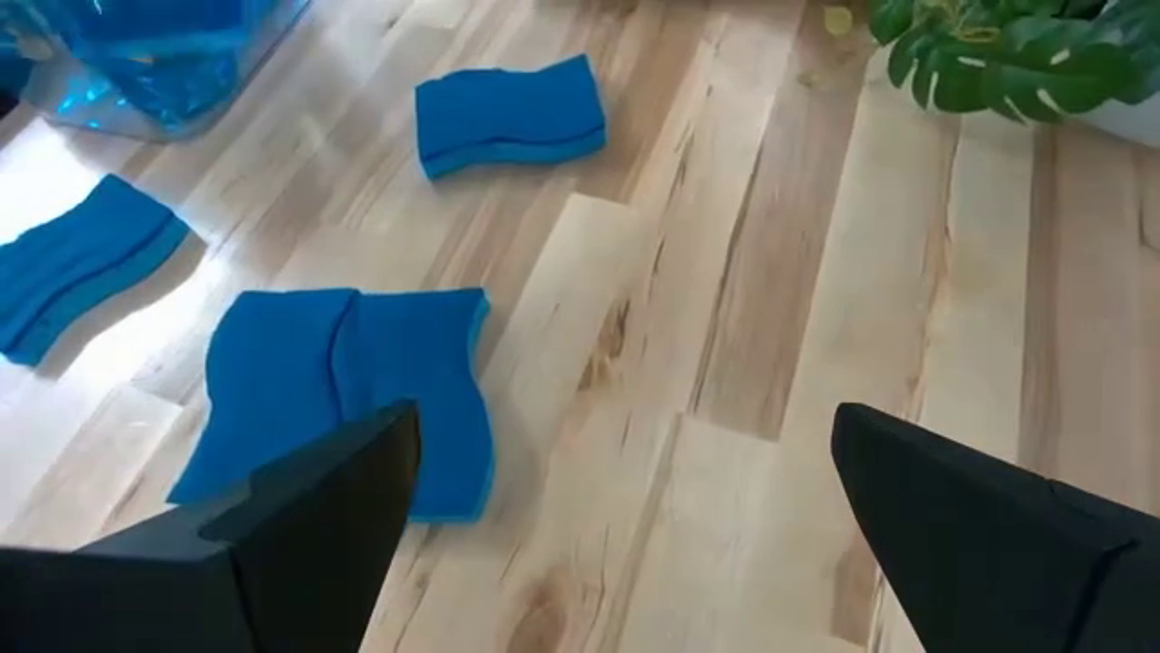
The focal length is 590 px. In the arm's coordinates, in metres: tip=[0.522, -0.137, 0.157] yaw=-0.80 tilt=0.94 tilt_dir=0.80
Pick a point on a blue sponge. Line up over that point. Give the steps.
Blue sponge: pixel (497, 116)
Where the gripper would land: (629, 583)
Error right in the image ≈ -0.064 m
Error up in the image ≈ 0.241 m
Image right, in the arm's axes = (cos(yaw), sin(yaw)) = (cos(-0.80), sin(-0.80)) = (0.697, -0.717)
Image up, in the arm's axes = (-sin(yaw), cos(yaw)) = (0.717, 0.697)
Move = error right × image right + error up × image up = -0.064 × (0.697, -0.717) + 0.241 × (0.717, 0.697) = (0.128, 0.214) m
Goal = tip + move = (0.522, -0.137) + (0.128, 0.214) = (0.650, 0.077) m
Length of the move = √(0.128² + 0.214²) = 0.249 m
Lined up to begin with (within 0.02 m)? 0.249 ≥ 0.02, so no
